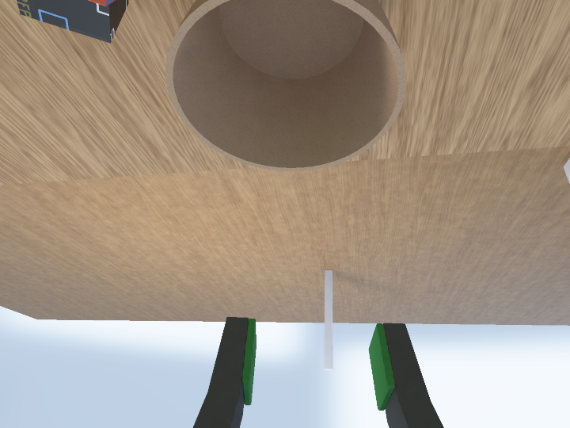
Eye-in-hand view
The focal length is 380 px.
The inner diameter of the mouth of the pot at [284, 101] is 5.9 in.
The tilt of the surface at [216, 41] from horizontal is 77°.
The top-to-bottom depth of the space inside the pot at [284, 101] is 3.6 in.
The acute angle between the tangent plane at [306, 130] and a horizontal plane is 80°.
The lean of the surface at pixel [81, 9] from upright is 90°.
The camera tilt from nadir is 60°.
